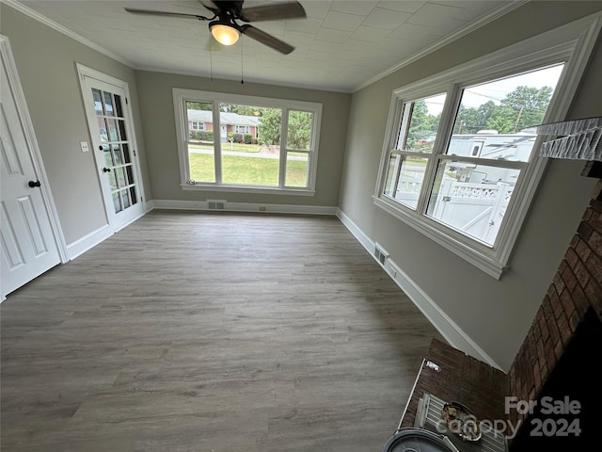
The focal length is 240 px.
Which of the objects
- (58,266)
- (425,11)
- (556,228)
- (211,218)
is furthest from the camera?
(211,218)

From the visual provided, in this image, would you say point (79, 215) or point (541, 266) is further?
point (79, 215)

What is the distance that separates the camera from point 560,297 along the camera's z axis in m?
1.09

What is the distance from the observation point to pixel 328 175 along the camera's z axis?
521 centimetres

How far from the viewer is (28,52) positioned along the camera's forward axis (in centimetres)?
227

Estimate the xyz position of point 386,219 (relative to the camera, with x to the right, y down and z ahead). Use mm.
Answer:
(1185, -85, 3316)

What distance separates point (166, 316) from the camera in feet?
6.95

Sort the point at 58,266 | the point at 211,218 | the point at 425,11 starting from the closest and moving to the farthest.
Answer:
the point at 425,11 → the point at 58,266 → the point at 211,218

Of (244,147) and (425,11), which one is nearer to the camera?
(425,11)

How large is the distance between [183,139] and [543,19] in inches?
191

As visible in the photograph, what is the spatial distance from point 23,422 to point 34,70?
3.01 m

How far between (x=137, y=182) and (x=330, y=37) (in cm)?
396

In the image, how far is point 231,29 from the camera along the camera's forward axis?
1.84 metres

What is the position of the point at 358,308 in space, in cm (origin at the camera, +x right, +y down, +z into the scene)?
(59, 84, 243)

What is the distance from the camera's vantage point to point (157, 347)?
71.2 inches

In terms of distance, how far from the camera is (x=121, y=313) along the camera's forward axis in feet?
6.93

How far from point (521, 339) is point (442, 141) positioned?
5.78 feet

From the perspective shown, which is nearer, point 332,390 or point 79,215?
point 332,390

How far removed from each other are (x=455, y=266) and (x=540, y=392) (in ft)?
3.91

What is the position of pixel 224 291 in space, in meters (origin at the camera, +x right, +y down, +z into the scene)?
(-0.81, 0.69, 2.52)

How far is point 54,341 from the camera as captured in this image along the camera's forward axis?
1.80 metres

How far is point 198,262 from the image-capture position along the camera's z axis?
119 inches

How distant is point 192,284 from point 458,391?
242 centimetres
